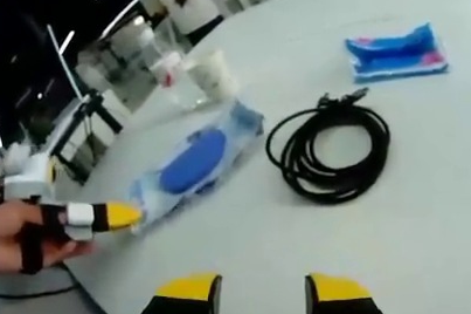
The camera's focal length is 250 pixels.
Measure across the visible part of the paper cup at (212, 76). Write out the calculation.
Real size ≈ 5.8 cm
Opposite edges: (196, 84), (228, 70)
Apparent size = sqrt((228 - 196)^2 + (84 - 70)^2) = 35 px
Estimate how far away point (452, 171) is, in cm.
15.0
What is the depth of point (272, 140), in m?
0.280
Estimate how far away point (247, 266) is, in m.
0.189
